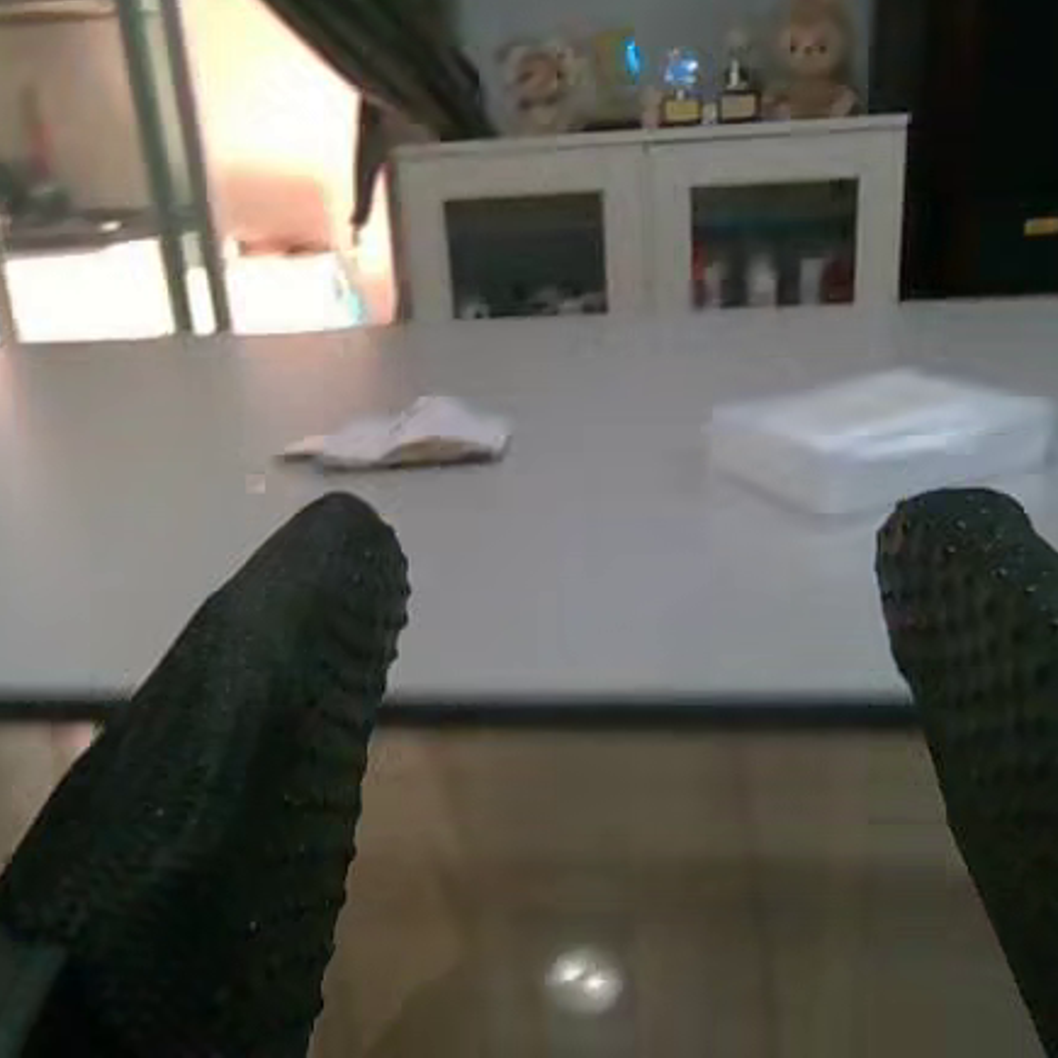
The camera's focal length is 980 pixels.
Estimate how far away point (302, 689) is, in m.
0.073
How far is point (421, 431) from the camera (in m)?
0.550
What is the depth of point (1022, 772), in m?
0.073
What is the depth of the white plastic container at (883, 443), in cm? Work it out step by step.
Physical size ≈ 16.0 cm
Opposite edges: (728, 477), (1057, 406)
Apparent size = √((1057 - 728)² + (477 - 406)²) = 337 px
Distance from the camera = focal length × physical size / apparent size = 980 × 16.0 / 337 = 46.5 cm
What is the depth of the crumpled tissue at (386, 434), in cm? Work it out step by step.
Physical size ≈ 12.9 cm
Opposite edges: (299, 441), (507, 425)
Apparent size = √((507 - 299)² + (441 - 425)²) = 209 px
Distance from the camera = focal length × physical size / apparent size = 980 × 12.9 / 209 = 60.5 cm
